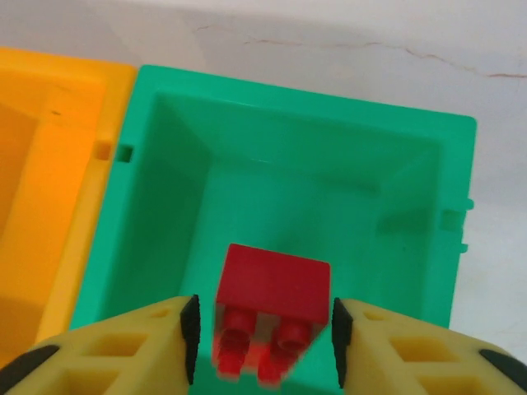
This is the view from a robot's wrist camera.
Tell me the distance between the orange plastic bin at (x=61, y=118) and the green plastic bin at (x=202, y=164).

around 3.3 in

